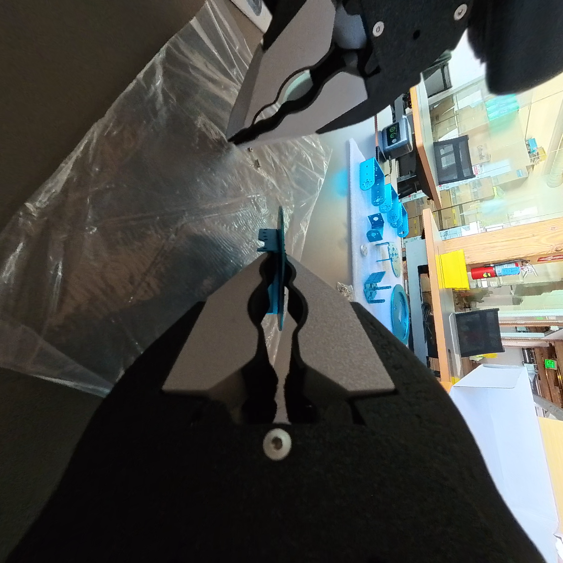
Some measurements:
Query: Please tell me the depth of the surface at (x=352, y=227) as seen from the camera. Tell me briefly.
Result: Along the camera's viewing axis, the surface at (x=352, y=227) is 14.7 inches out.
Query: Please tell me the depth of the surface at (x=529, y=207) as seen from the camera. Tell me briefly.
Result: Along the camera's viewing axis, the surface at (x=529, y=207) is 133.3 inches out.
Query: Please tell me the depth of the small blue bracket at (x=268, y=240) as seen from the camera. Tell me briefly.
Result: Along the camera's viewing axis, the small blue bracket at (x=268, y=240) is 5.4 inches out.
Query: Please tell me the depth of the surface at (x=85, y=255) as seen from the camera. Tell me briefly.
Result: Along the camera's viewing axis, the surface at (x=85, y=255) is 4.4 inches out.
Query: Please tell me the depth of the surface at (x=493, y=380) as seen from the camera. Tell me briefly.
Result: Along the camera's viewing axis, the surface at (x=493, y=380) is 17.9 inches out.
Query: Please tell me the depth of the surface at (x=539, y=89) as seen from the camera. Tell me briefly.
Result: Along the camera's viewing axis, the surface at (x=539, y=89) is 137.2 inches out.
